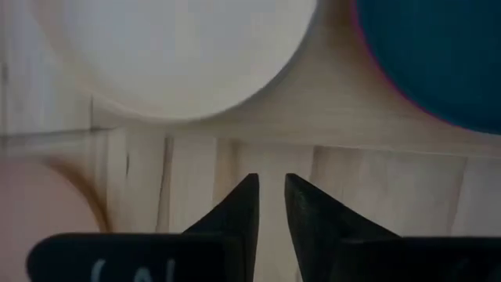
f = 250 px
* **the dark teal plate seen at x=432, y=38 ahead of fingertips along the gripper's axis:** 85 mm
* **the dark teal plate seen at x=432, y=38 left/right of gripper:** right
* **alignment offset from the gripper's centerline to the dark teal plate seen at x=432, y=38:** right: 110 mm, up: 64 mm
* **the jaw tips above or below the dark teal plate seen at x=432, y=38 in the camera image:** below
